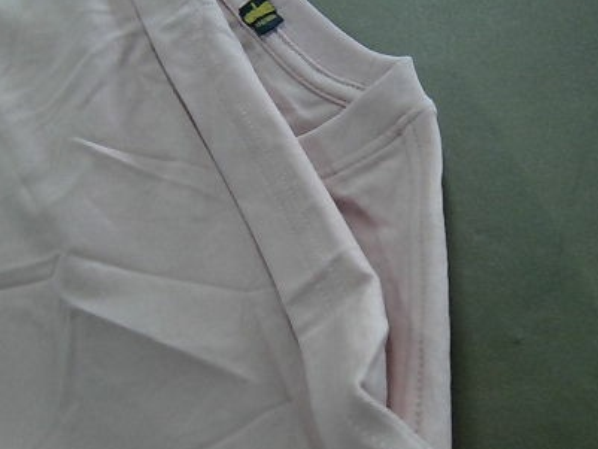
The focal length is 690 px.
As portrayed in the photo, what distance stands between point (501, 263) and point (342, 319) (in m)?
0.06

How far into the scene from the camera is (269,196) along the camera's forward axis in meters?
0.23

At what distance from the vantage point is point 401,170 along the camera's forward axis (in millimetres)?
231

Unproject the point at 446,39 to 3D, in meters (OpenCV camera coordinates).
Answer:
(0.053, -0.066, 0.246)

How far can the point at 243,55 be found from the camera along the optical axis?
26.1 cm

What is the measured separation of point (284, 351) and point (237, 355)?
16 millimetres

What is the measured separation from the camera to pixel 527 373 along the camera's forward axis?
20.3 cm

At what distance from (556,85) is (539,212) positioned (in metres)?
0.05

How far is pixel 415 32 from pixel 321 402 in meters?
0.14

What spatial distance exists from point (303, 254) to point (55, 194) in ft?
0.34

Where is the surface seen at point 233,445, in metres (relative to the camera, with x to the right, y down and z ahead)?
(-0.021, 0.069, 0.215)

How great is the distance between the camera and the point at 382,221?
0.23 m

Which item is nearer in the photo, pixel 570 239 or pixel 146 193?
pixel 570 239

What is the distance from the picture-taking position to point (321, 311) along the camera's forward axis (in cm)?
21.1

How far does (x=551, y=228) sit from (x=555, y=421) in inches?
2.35

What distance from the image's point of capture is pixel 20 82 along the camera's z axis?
0.29 meters

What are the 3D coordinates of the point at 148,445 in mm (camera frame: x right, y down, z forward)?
(-49, 71, 224)

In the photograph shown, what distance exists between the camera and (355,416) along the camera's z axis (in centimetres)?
16.6

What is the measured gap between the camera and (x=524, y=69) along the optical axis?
0.23 meters

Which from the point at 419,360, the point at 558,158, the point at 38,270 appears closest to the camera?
the point at 419,360

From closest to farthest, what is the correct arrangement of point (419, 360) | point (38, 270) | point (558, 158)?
point (419, 360)
point (558, 158)
point (38, 270)

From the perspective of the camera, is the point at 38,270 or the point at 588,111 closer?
the point at 588,111

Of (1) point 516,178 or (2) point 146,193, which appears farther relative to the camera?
(2) point 146,193
